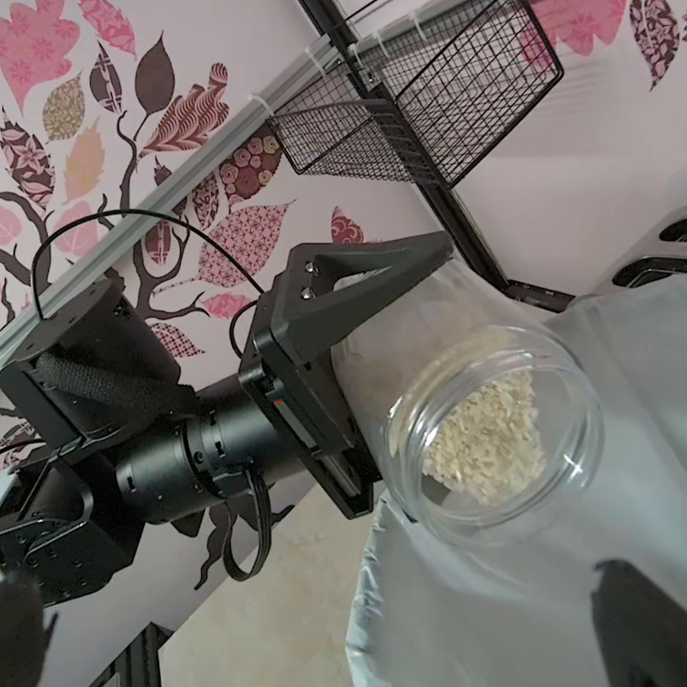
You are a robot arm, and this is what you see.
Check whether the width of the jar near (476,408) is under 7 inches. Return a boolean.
true
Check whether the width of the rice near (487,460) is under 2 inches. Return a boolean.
true
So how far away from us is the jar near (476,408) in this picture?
~7.8 inches
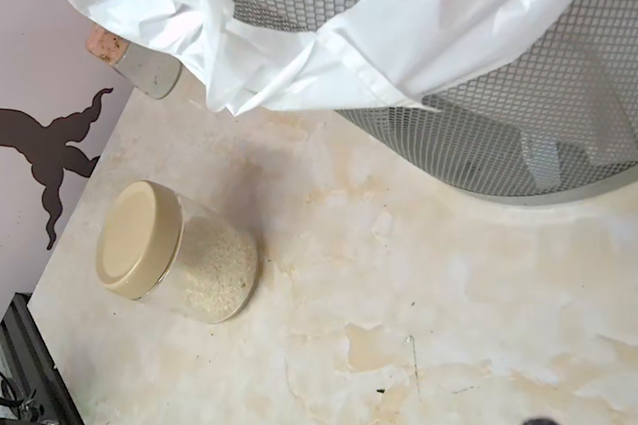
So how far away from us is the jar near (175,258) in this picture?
~15.2 inches
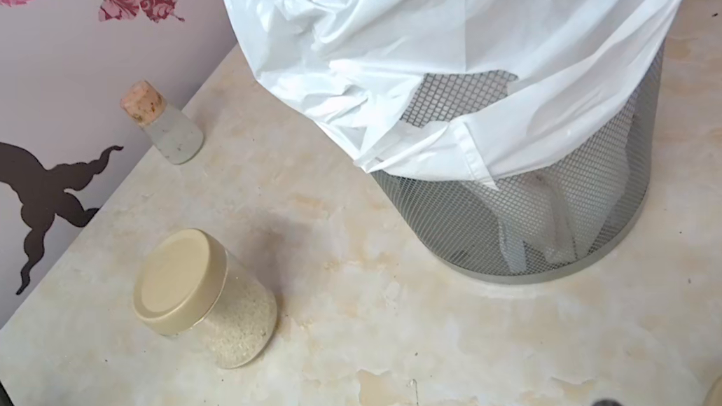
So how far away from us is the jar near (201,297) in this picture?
~14.8 inches
